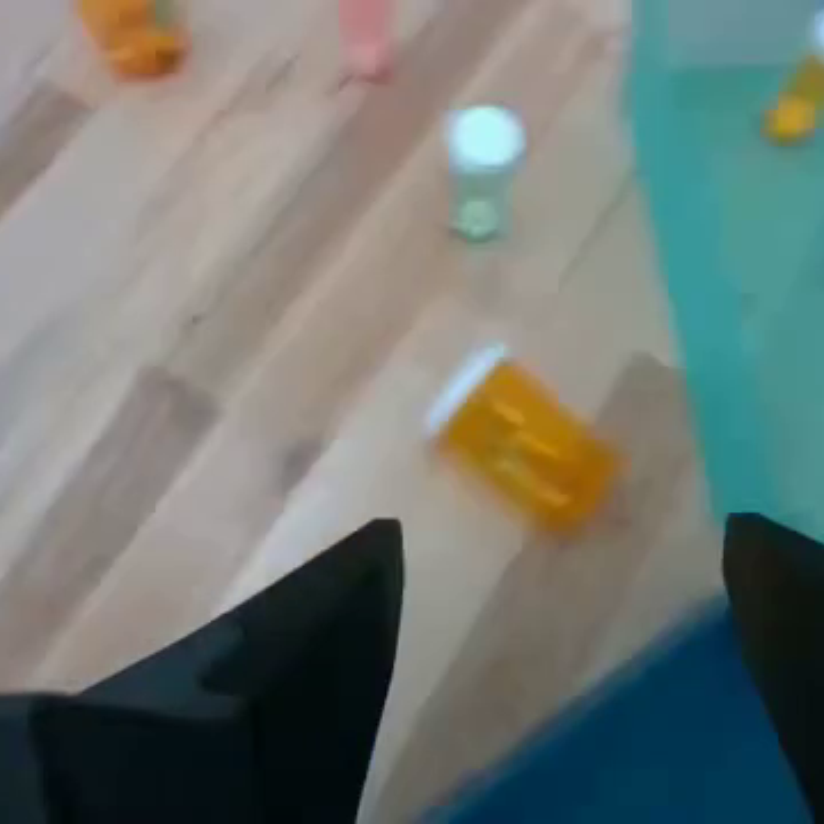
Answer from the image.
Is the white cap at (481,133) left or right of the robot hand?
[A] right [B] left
B
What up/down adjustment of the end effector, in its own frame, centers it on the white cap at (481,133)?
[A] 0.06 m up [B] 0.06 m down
A
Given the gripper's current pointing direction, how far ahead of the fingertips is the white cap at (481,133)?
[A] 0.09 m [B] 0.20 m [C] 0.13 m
B
